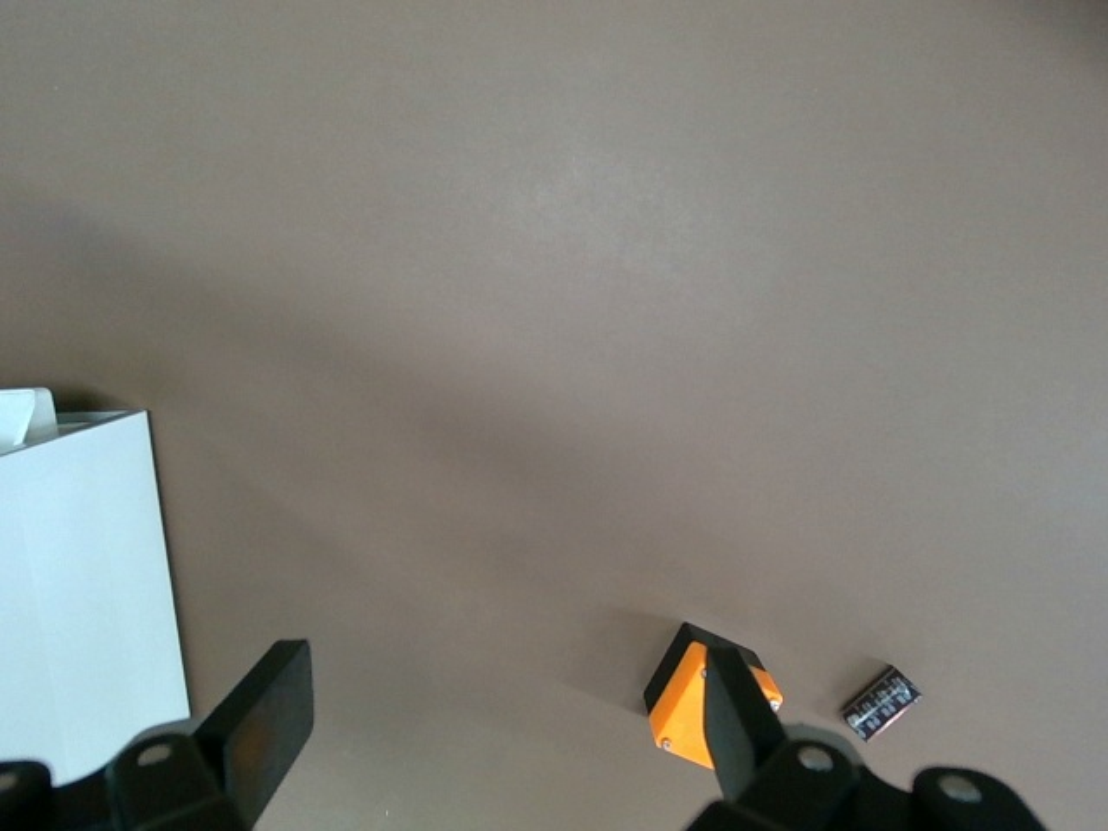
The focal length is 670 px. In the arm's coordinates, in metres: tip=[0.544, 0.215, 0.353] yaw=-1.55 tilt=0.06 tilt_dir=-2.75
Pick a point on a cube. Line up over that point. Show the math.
Cube: pixel (682, 707)
Going straight down, the gripper lands at: (528, 415)
Error right in the image: about 0.113 m
Error up in the image: about -0.215 m
Image right, in the arm's axes = (cos(yaw), sin(yaw)) = (cos(-1.55), sin(-1.55)) = (0.021, -1.000)
Image up, in the arm's axes = (-sin(yaw), cos(yaw)) = (1.000, 0.021)
Move = error right * image right + error up * image up = 0.113 * (0.021, -1.000) + (-0.215) * (1.000, 0.021) = (-0.213, -0.118) m
New position = tip + move = (0.544, 0.215) + (-0.213, -0.118) = (0.331, 0.097) m
Distance to move = sqrt((-0.213)^2 + (-0.118)^2) = 0.244 m
Lined up already (within 0.02 m)? 0.244 >= 0.02, so no
